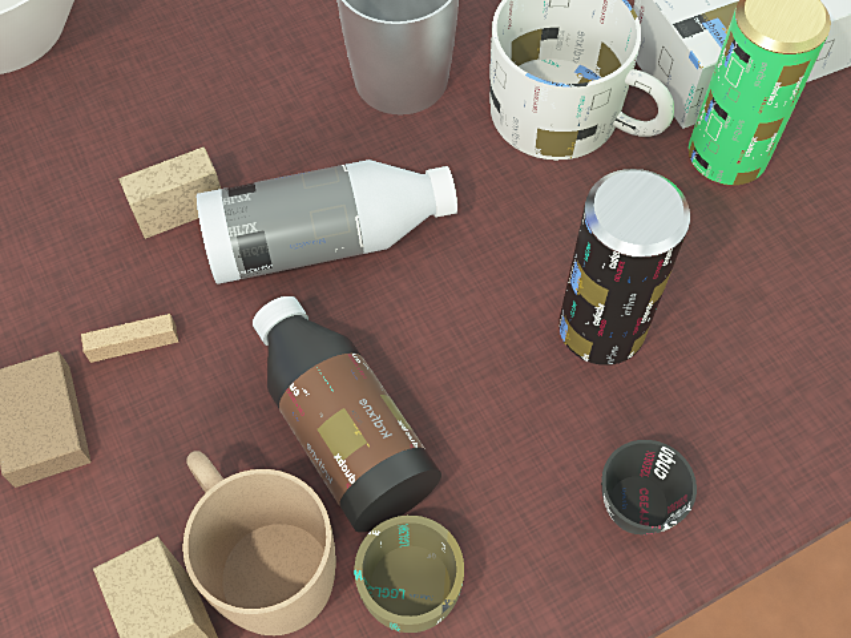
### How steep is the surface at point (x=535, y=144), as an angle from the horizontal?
87°

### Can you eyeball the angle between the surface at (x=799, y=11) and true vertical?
90°

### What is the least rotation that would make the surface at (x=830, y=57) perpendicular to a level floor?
0°

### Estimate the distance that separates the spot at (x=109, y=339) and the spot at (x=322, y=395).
148 millimeters

